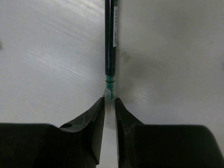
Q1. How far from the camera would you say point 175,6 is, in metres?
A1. 0.103 m

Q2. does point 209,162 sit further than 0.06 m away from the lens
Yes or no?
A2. no

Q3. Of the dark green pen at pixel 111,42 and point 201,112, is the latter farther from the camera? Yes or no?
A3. yes

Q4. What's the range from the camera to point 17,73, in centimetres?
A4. 13.7 cm

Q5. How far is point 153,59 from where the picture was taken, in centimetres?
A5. 12.5 cm

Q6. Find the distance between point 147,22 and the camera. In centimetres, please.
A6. 10.9 cm

